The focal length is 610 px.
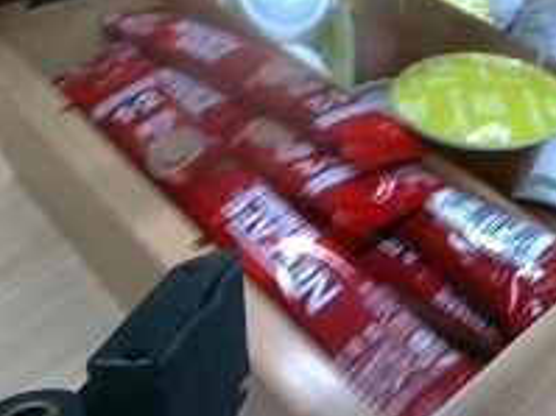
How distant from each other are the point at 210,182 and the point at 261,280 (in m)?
0.033

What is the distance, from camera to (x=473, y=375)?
126 mm

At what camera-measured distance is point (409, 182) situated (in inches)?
6.37

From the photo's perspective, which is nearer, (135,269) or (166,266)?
(166,266)

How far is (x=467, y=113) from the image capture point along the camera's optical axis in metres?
0.168

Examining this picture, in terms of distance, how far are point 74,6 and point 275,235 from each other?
14.7 centimetres

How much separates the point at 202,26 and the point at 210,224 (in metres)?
0.103

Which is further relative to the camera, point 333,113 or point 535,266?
point 333,113

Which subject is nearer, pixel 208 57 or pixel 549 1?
pixel 208 57

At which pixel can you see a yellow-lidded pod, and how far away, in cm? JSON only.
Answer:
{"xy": [481, 99], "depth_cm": 17.3}

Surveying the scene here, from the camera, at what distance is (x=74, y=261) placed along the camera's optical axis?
248 mm

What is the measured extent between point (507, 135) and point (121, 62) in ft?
0.394

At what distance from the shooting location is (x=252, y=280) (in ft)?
0.471

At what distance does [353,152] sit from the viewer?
6.35 inches

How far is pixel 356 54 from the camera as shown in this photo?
0.231 meters

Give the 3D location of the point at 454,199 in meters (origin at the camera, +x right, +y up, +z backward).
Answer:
(0.047, 0.002, -0.158)

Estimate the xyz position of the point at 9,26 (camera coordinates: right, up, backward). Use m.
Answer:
(-0.093, 0.064, -0.236)

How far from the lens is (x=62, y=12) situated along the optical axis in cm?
24.5
